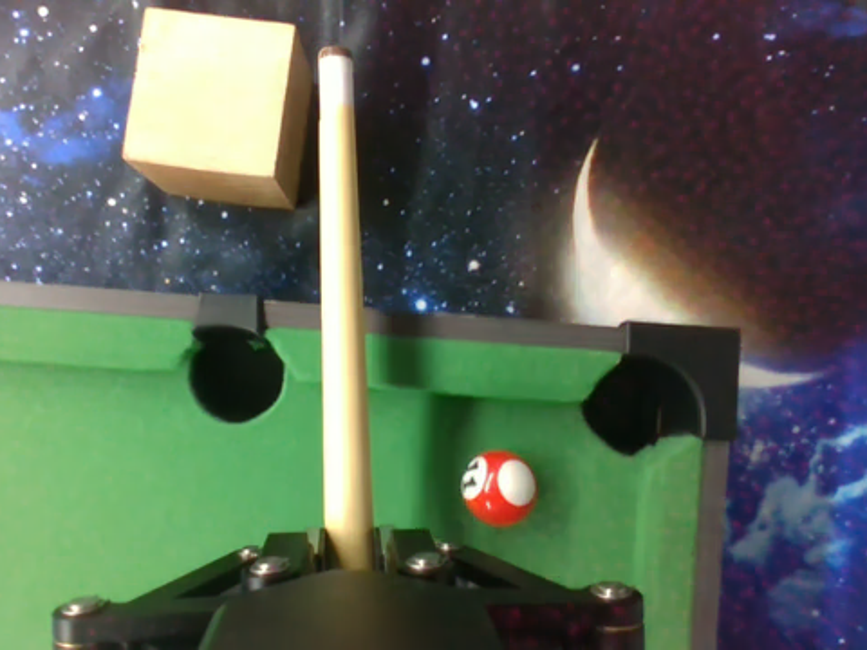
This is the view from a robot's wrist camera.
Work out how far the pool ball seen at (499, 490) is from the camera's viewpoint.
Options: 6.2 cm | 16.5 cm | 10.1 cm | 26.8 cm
26.8 cm
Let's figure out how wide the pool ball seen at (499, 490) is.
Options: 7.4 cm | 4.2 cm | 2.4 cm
2.4 cm
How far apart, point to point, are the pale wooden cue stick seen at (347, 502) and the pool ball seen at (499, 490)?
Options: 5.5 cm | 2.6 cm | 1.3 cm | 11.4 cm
11.4 cm
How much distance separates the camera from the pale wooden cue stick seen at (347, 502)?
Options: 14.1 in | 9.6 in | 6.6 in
6.6 in
